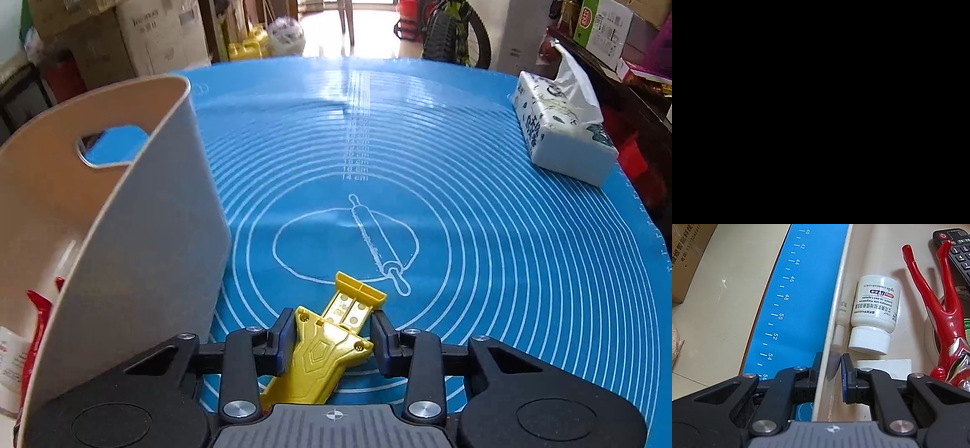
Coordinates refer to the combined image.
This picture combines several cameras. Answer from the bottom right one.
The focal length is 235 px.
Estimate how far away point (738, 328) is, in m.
0.69
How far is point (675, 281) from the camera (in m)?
0.65
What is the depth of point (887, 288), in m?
0.19
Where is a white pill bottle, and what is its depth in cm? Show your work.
Pixel: (874, 311)
Edges: (869, 353), (880, 275)
Span in pixels = √((880 - 869)² + (353 - 275)²) = 79 px
Actual span ≈ 6.4 cm
Distance = focal length × actual span / span in pixels = 235 × 6.4 / 79 = 19.0 cm
